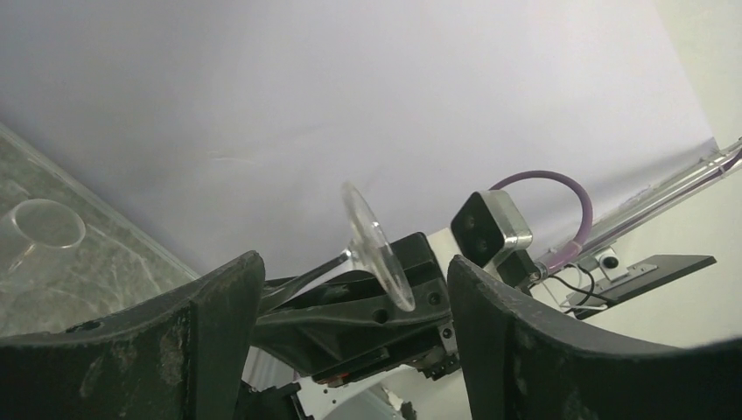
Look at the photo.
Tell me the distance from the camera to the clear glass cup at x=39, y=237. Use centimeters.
Around 34.8cm
